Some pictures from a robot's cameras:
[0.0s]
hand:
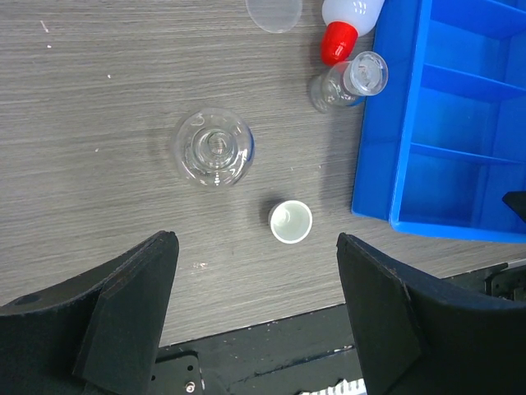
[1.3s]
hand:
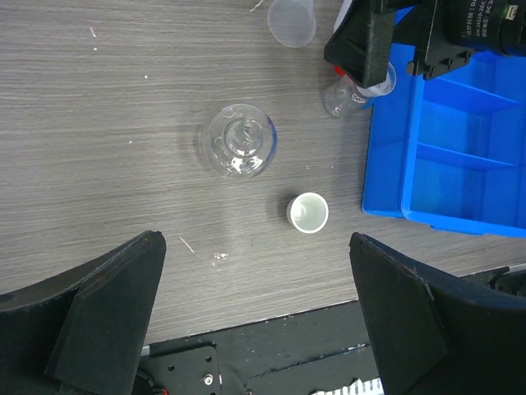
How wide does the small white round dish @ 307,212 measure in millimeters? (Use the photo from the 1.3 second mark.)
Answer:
49 millimeters.
